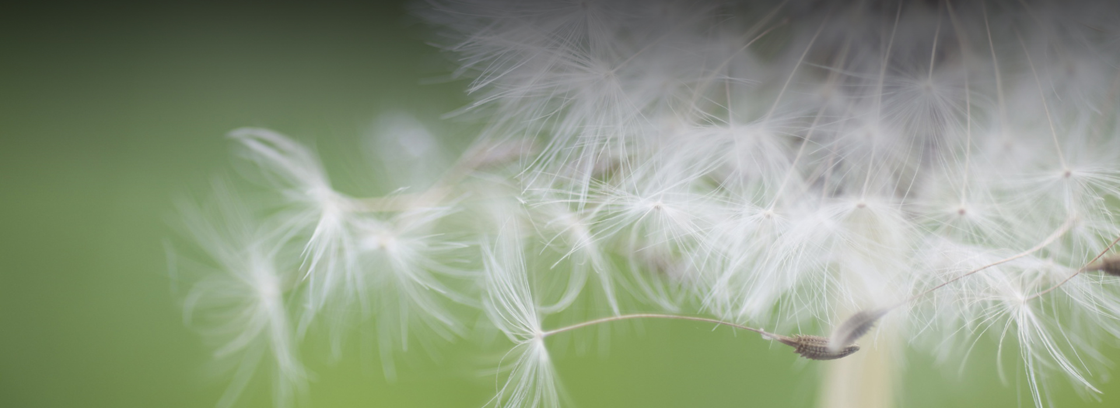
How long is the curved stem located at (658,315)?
1.0 centimeters
